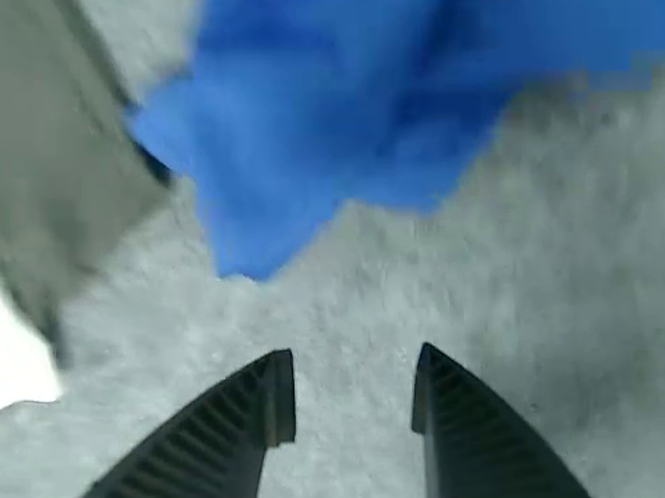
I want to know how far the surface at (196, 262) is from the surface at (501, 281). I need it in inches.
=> approx 4 inches
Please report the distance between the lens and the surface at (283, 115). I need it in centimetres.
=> I'd estimate 17 centimetres.
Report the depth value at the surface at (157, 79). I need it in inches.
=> Maybe 7 inches.
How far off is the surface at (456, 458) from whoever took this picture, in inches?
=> It's roughly 4 inches from the lens.
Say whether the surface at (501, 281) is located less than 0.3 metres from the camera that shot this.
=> yep
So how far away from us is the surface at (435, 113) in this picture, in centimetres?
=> It's roughly 17 centimetres from the lens.
